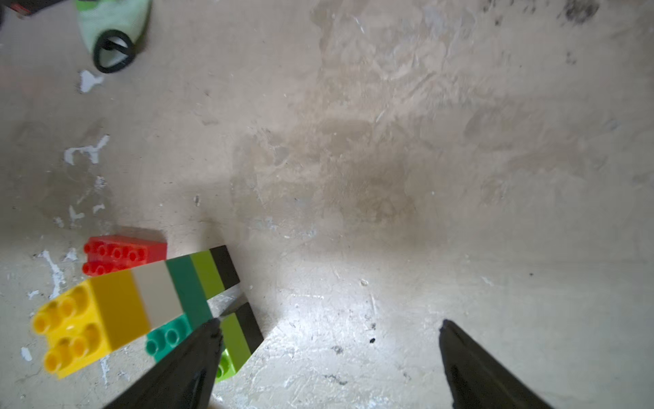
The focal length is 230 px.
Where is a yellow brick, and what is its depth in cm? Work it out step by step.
Position in the image: (94, 318)
Edges: (72, 288), (106, 354)
Size in pixels = sqrt((106 - 72)^2 + (354 - 288)^2) = 74 px
True size: about 3.1 cm
Depth = focal length * true size / size in pixels = 230 * 3.1 / 74 = 9.6 cm
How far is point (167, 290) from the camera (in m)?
0.132
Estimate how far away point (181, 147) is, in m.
0.205
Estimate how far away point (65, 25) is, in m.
0.237
